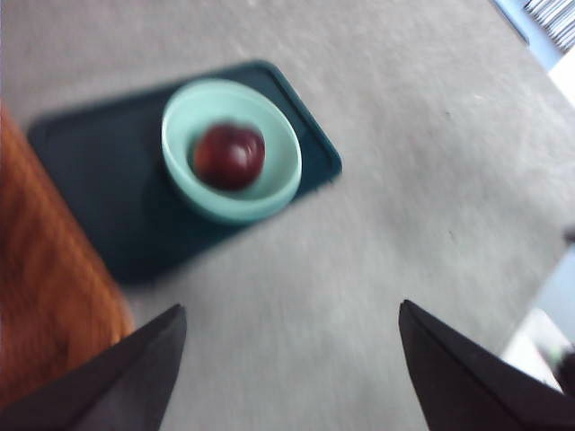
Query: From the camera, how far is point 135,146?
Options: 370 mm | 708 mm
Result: 370 mm
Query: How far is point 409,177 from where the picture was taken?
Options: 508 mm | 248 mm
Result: 508 mm
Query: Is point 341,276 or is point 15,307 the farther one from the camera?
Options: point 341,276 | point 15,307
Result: point 341,276
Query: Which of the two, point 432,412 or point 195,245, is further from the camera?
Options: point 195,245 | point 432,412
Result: point 195,245
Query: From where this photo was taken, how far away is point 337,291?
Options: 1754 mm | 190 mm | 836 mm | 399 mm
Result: 399 mm
